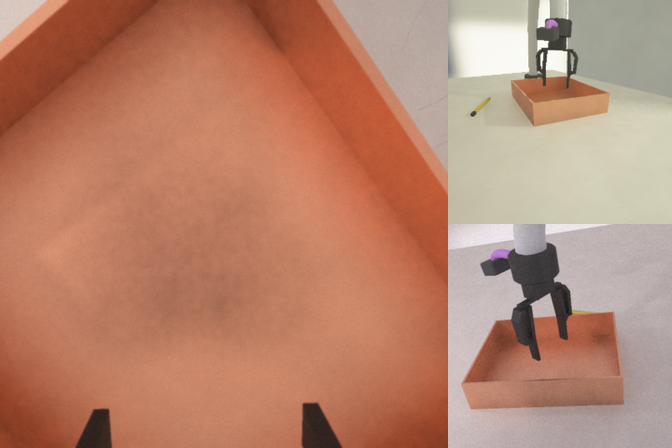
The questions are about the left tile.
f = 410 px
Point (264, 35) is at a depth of 166 millimeters.
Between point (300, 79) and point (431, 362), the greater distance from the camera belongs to point (431, 362).
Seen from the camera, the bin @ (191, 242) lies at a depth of 179 millimeters.
